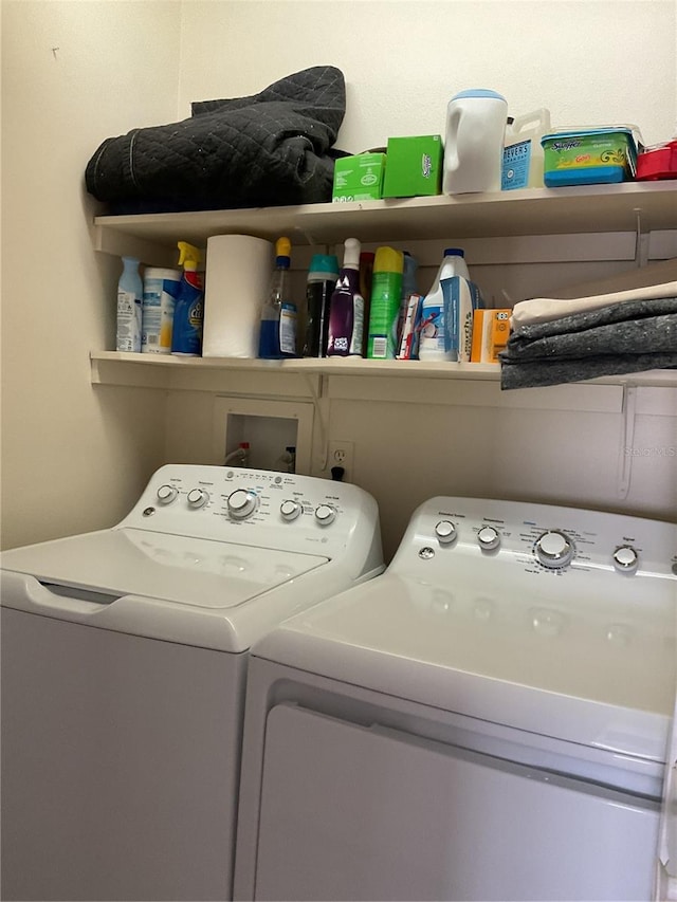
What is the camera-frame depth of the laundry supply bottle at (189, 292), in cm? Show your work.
Edges: (193, 246), (186, 355)
True size across the line of sight ~ 25.2 cm
Size in pixels = sqrt((193 - 186)**2 + (355 - 246)**2) = 109 px
Focal length ~ 700 px
Distance = focal length * true size / size in pixels = 700 * 25.2 / 109 = 161.8 cm
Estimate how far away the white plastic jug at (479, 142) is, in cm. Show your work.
Edges: (479, 88), (470, 195)
True size across the line of sight ~ 18.8 cm
Size in pixels = sqrt((479 - 470)**2 + (195 - 88)**2) = 107 px
Distance = focal length * true size / size in pixels = 700 * 18.8 / 107 = 123.0 cm
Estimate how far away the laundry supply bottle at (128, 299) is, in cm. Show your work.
Edges: (130, 258), (128, 353)
True size across the line of sight ~ 21.8 cm
Size in pixels = sqrt((130 - 128)**2 + (353 - 258)**2) = 95 px
Distance = focal length * true size / size in pixels = 700 * 21.8 / 95 = 160.6 cm
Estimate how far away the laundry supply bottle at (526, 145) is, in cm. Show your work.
Edges: (531, 112), (522, 189)
True size across the line of sight ~ 14.3 cm
Size in pixels = sqrt((531 - 522)**2 + (189 - 112)**2) = 78 px
Distance = focal length * true size / size in pixels = 700 * 14.3 / 78 = 128.3 cm
